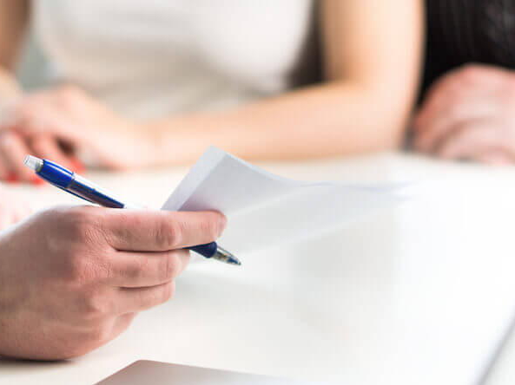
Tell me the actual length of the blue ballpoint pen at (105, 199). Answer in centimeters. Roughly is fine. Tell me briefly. At its longest, the blue ballpoint pen at (105, 199) measures roughly 14 centimeters.
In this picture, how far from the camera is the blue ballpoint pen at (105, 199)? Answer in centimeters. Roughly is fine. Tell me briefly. The blue ballpoint pen at (105, 199) is at a depth of 59 centimeters.
